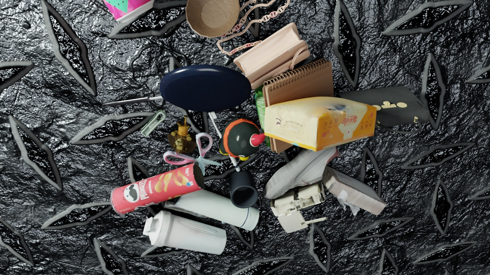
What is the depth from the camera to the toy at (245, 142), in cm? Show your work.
Edges: (223, 129), (262, 142)
Real size parallel to the image plane ≈ 9.8 cm
Size in the image = sqrt((262 - 223)^2 + (142 - 129)^2) = 41 px
Focal length ≈ 350 px
Distance from the camera = focal length * real size / size in the image = 350 * 9.8 / 41 = 83.7 cm
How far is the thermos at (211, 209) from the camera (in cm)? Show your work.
Edges: (180, 197), (257, 221)
Real size parallel to the image plane ≈ 22.2 cm
Size in the image = sqrt((257 - 180)^2 + (221 - 197)^2) = 81 px
Distance from the camera = focal length * real size / size in the image = 350 * 22.2 / 81 = 95.9 cm
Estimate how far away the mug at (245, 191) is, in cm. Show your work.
Edges: (243, 170), (243, 208)
Real size parallel to the image plane ≈ 10.2 cm
Size in the image = 208 - 170 = 38 px
Distance from the camera = focal length * real size / size in the image = 350 * 10.2 / 38 = 93.9 cm
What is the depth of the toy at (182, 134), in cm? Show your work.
Edges: (177, 122), (187, 153)
Real size parallel to the image plane ≈ 8.0 cm
Size in the image = sqrt((187 - 177)^2 + (153 - 122)^2) = 33 px
Distance from the camera = focal length * real size / size in the image = 350 * 8.0 / 33 = 84.8 cm
